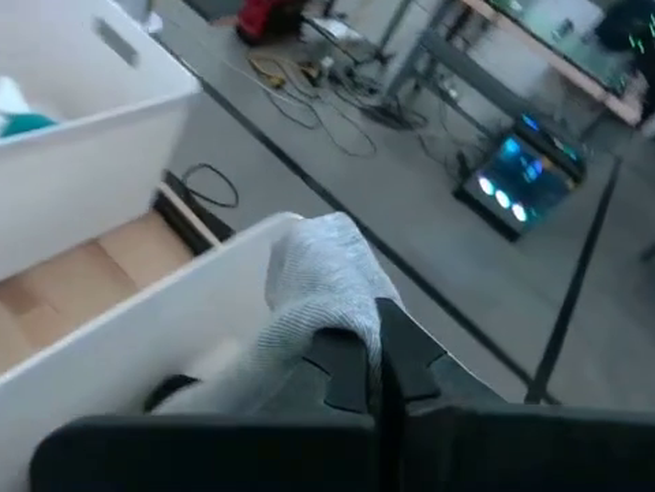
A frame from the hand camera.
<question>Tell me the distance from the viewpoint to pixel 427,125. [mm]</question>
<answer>around 3350 mm</answer>
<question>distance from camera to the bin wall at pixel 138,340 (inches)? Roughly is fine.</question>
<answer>around 14 in</answer>
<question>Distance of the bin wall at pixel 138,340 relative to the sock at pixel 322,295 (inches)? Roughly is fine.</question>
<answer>around 12 in</answer>
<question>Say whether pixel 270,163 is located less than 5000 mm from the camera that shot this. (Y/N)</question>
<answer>Y</answer>
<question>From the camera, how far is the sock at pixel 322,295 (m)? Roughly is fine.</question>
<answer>around 0.10 m</answer>
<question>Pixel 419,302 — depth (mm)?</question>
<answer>around 2125 mm</answer>
